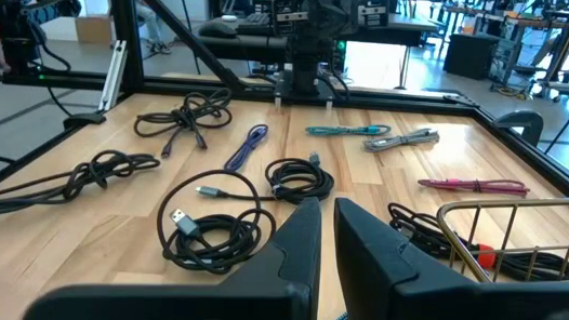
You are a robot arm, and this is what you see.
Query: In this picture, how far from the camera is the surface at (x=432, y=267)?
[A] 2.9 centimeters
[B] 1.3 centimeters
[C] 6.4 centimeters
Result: [C]
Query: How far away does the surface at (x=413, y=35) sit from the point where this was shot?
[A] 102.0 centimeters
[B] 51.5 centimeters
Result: [A]
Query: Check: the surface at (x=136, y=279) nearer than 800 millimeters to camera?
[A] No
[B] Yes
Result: [B]
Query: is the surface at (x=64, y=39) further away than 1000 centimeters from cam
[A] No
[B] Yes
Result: [A]
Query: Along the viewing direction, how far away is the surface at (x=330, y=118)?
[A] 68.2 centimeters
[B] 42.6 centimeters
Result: [A]
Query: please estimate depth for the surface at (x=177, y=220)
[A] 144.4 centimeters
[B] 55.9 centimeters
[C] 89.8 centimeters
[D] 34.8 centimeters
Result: [D]
